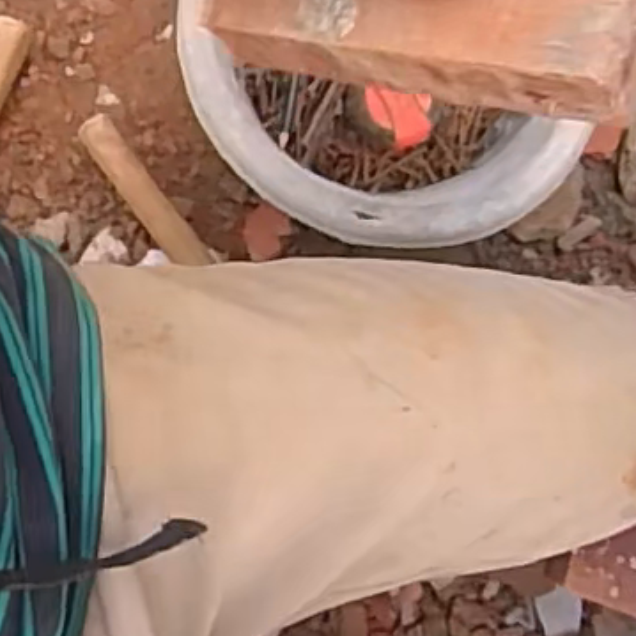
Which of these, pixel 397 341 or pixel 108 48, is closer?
pixel 397 341

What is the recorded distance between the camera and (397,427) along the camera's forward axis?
18.50 inches

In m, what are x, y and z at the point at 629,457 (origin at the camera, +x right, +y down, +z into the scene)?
(0.152, 0.068, 0.501)

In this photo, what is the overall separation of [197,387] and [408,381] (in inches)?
3.81

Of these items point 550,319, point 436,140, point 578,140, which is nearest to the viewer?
point 550,319

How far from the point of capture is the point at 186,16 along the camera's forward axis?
2.044ft

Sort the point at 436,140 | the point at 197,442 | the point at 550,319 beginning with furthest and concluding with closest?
the point at 436,140 → the point at 550,319 → the point at 197,442

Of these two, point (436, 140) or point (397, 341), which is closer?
point (397, 341)

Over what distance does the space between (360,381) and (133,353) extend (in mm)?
105

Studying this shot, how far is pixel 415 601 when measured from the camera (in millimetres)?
735

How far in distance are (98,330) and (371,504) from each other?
0.151 metres

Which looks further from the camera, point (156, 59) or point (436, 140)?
point (156, 59)

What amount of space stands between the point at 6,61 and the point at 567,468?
52.2 centimetres

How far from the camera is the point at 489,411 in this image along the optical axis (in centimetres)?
47.7

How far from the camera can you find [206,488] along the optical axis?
458 millimetres

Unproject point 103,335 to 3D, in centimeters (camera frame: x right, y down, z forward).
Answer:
(-9.8, 0.8, 45.9)

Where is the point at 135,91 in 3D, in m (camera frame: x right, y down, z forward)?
(-0.143, -0.178, 0.779)

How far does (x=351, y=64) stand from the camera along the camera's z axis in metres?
0.378

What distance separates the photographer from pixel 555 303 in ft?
1.697

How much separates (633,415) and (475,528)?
0.095 m

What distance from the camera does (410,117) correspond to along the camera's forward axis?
652 millimetres

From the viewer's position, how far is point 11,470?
1.355ft
